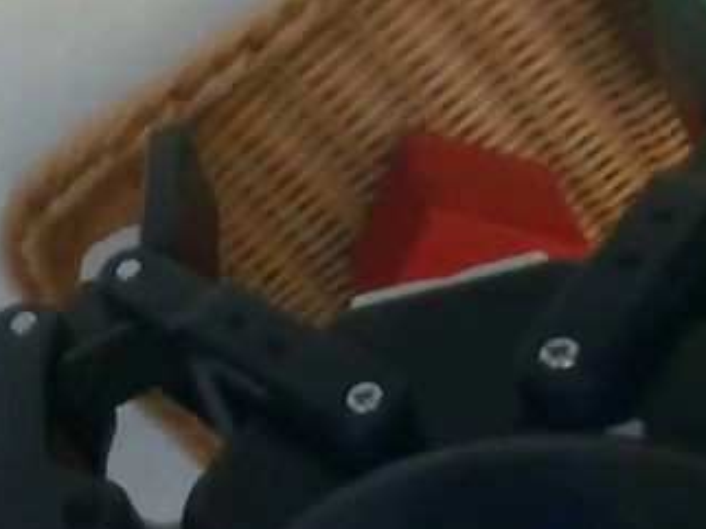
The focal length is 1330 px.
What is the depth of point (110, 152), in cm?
35.2
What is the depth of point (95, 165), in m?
0.354
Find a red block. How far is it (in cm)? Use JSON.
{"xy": [459, 207], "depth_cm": 35.7}
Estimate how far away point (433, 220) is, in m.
0.352
